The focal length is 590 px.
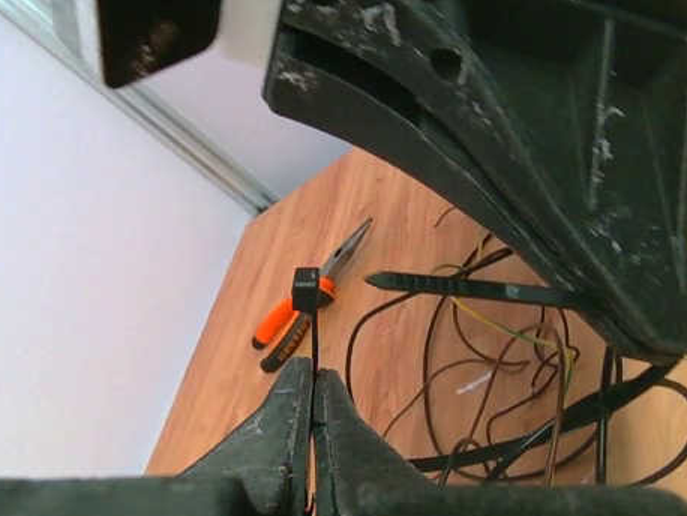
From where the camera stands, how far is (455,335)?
36.9 centimetres

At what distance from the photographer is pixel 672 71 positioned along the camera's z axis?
15.0 centimetres

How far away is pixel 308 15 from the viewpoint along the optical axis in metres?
0.14

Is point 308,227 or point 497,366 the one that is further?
point 308,227

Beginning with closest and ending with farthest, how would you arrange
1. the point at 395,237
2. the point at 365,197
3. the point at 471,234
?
the point at 471,234, the point at 395,237, the point at 365,197

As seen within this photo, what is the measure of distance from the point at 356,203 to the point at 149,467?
13.65 inches

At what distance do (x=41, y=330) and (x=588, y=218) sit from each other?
0.59 meters

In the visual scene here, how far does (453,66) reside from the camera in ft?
0.44

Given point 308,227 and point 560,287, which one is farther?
point 308,227

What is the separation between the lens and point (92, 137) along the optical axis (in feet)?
2.40

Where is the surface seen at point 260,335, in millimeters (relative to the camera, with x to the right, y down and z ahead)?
(-78, 72, 541)

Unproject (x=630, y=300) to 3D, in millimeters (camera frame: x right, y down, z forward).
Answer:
(60, 9, 126)

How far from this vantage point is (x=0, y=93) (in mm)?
667

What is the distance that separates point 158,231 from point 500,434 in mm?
560

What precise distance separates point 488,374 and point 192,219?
1.817 feet

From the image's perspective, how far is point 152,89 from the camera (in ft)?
2.58

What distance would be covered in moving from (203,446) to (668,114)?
478 mm

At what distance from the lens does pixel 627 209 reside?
13.6cm

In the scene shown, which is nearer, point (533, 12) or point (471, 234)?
point (533, 12)

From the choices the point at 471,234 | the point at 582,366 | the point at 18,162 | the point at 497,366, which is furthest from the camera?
the point at 18,162

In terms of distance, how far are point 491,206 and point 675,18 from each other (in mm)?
63

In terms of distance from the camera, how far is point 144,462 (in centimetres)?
60.1

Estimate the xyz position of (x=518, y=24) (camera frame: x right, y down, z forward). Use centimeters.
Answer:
(4.1, -5.5, 14.6)
